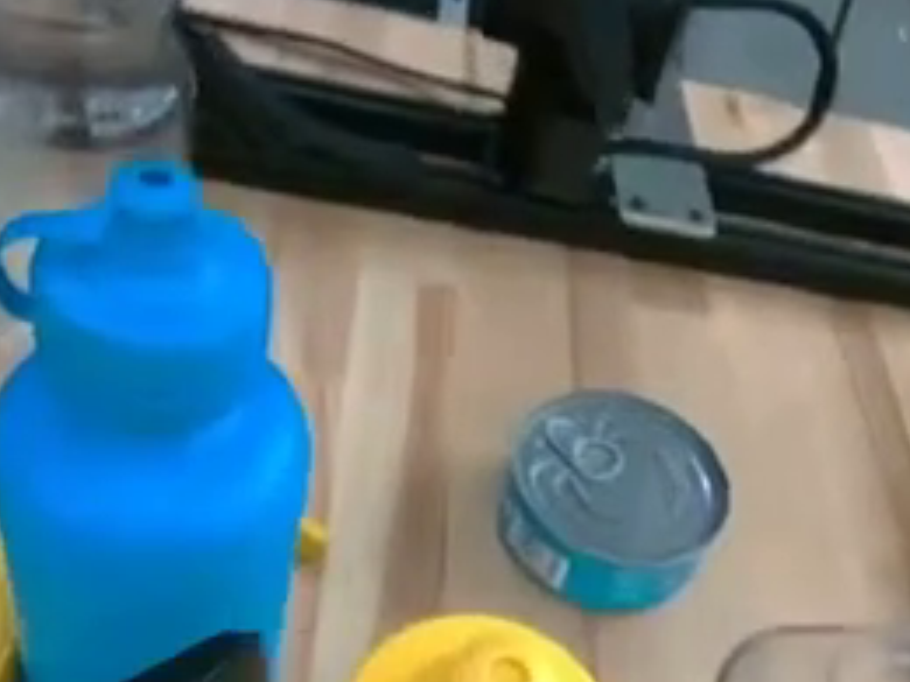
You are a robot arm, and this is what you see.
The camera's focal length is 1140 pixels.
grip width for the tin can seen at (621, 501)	0.081 m
